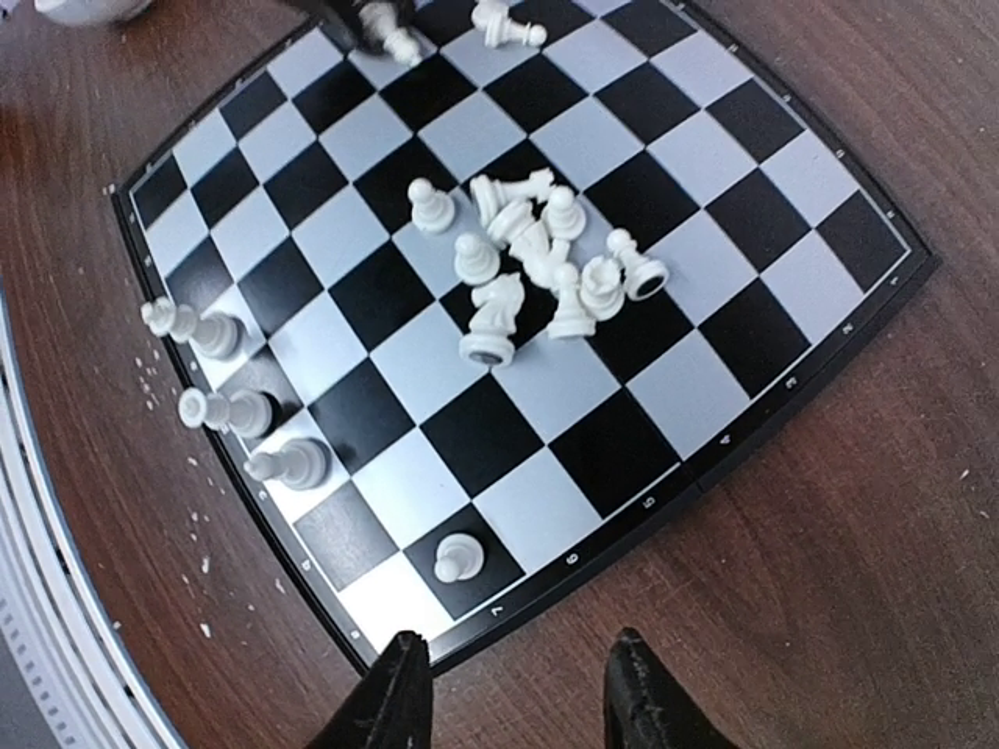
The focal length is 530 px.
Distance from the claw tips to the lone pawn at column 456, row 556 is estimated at 3 in.
